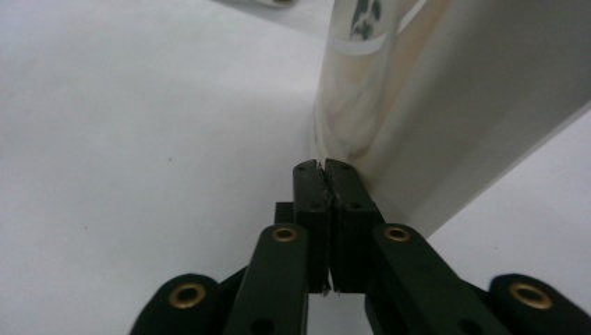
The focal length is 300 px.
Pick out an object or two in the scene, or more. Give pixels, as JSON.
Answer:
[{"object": "white bottle", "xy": [446, 105]}]

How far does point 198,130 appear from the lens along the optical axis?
161 mm

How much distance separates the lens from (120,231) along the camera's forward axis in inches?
5.18

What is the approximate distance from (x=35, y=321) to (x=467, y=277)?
0.567 ft

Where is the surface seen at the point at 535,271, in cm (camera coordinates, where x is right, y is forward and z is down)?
(10.8, 13.4, 4.7)

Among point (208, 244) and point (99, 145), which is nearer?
point (208, 244)

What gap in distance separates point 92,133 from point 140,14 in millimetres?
101

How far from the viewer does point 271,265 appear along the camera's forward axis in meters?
0.06

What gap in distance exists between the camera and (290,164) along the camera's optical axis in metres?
0.15

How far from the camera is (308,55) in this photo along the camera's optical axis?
0.20 meters

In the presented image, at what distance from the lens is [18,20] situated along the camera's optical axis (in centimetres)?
19.6

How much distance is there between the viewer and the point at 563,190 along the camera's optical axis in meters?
0.16

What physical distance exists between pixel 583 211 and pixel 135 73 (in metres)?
0.25

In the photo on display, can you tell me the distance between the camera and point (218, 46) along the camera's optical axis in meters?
0.20

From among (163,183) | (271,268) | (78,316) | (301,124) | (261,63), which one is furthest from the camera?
(261,63)

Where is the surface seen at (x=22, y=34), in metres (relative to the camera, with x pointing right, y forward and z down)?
(-0.171, 0.190, -0.084)

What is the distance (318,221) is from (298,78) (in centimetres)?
12.7

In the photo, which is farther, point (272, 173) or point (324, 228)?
point (272, 173)
